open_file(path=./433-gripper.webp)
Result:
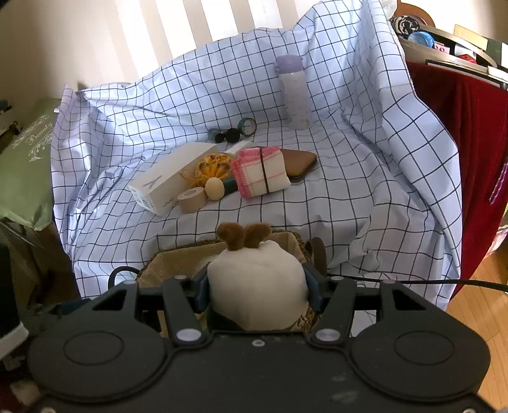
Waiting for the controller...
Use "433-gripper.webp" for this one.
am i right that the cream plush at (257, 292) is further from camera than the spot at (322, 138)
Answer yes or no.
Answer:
no
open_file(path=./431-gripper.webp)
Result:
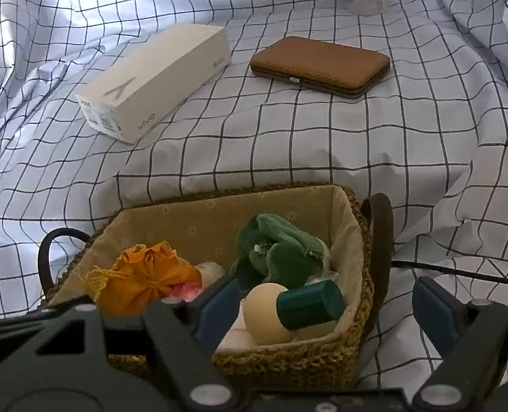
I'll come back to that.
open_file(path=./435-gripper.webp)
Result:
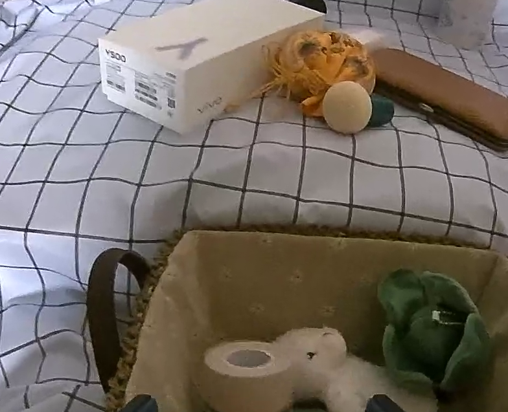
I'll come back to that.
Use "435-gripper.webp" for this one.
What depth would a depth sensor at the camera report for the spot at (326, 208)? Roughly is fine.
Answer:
about 12 in
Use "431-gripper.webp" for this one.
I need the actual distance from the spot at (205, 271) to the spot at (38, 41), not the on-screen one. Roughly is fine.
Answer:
about 21 in
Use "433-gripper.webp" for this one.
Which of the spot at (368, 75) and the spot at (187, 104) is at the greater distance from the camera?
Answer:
the spot at (187, 104)
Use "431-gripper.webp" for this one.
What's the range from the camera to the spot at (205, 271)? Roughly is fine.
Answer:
about 13 in
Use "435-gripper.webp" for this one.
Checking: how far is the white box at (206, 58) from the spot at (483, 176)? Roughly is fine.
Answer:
about 8 in
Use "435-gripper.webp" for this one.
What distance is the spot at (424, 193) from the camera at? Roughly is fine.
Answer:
about 12 in
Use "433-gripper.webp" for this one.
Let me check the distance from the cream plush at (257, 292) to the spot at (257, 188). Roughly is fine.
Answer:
about 10 in
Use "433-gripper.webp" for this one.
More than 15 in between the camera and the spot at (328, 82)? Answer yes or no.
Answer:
yes
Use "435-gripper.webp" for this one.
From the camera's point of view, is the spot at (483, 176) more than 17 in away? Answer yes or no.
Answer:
no
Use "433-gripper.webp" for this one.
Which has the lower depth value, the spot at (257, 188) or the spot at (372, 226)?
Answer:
the spot at (372, 226)
